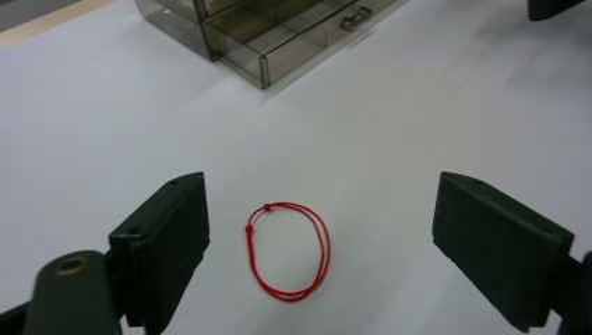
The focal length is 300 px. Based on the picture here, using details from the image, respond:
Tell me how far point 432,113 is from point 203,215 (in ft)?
0.646

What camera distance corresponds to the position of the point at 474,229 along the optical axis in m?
0.081

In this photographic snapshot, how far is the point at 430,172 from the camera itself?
19.6cm

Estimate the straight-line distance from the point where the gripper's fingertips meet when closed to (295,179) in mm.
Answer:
86

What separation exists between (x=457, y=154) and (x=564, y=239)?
0.155 m

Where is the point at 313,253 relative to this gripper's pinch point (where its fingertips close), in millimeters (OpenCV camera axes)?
(0, 40, 54)

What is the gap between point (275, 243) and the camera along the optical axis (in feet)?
0.564

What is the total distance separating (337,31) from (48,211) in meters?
0.265

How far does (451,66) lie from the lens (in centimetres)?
26.3

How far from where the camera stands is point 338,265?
0.534ft

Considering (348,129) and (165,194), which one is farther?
(348,129)

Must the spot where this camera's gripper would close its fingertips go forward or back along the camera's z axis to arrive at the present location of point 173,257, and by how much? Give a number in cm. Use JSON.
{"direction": "back", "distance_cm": 3.9}

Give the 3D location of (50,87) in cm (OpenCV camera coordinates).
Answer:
(-22.0, -7.2, 27.0)

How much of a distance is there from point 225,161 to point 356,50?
0.543 feet

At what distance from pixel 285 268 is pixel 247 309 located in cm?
2.7

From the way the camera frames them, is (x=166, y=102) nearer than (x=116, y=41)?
Yes

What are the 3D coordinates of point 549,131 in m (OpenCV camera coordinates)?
(0.179, -0.025, 0.213)

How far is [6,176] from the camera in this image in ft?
0.691

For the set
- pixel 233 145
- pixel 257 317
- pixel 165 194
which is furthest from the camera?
pixel 233 145

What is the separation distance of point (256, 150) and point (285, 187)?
39mm

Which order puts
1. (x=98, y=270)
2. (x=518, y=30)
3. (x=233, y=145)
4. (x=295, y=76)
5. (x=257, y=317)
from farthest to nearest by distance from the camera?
1. (x=518, y=30)
2. (x=295, y=76)
3. (x=233, y=145)
4. (x=257, y=317)
5. (x=98, y=270)

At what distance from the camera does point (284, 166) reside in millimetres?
205

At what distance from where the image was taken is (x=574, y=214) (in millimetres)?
174

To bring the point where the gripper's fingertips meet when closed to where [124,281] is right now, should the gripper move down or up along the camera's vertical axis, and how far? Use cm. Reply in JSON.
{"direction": "down", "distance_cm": 1.7}

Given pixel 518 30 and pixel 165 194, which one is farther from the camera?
pixel 518 30

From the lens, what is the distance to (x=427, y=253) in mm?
164

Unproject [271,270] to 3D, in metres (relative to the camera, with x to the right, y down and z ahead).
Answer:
(-0.013, 0.055, 0.163)
